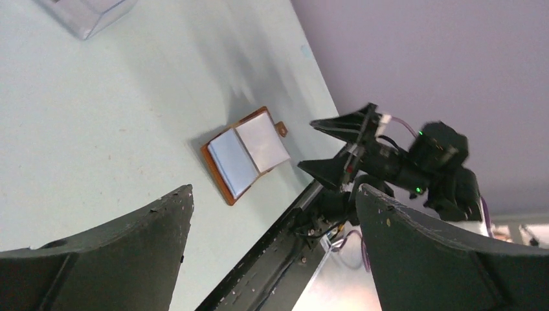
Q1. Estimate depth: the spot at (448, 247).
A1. about 70 mm

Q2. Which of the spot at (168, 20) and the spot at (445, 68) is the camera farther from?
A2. the spot at (445, 68)

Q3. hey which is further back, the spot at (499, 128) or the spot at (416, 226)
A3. the spot at (499, 128)

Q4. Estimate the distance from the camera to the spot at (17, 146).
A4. about 264 mm

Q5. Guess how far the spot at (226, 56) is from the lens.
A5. about 503 mm

